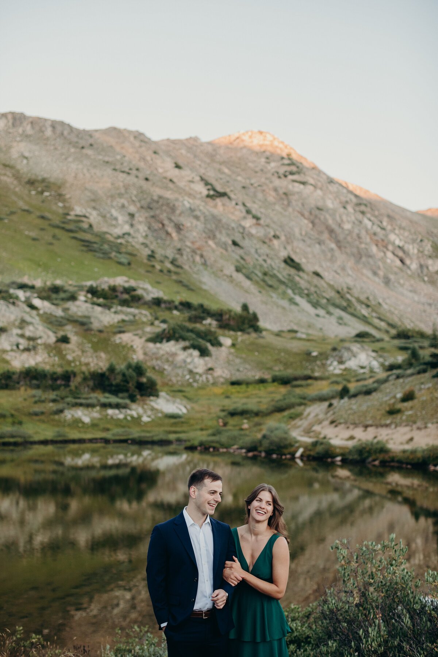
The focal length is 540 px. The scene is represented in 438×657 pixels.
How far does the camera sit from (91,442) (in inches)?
1759

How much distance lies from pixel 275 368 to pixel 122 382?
23.6 metres

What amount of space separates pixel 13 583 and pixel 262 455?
96.5 ft

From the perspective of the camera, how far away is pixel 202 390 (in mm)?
63125

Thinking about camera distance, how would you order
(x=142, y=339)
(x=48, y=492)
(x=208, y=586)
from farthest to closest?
(x=142, y=339) > (x=48, y=492) > (x=208, y=586)

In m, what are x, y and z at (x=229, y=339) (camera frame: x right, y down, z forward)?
(1.43, 1.58, 76.38)

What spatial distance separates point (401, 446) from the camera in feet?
117

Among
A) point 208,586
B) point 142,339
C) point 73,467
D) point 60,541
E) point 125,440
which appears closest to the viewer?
point 208,586

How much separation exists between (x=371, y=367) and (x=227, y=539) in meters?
66.6

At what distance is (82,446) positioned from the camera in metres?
42.8

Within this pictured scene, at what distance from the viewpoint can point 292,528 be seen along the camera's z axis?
63.0 feet

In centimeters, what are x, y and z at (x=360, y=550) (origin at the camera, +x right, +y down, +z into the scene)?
(219, 343, 828)

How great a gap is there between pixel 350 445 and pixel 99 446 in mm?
19565

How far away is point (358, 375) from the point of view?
63.2 metres

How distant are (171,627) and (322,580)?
9315mm

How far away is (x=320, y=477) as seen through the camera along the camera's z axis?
102 feet

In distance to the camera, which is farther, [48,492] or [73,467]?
[73,467]

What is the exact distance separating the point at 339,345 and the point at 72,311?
3884 centimetres

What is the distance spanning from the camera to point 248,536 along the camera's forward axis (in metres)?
5.92

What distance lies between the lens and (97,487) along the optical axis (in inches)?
1061

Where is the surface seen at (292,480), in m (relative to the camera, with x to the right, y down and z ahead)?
(4.04, 8.41, 29.61)

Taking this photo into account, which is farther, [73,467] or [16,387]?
[16,387]

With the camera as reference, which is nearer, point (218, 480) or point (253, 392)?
point (218, 480)
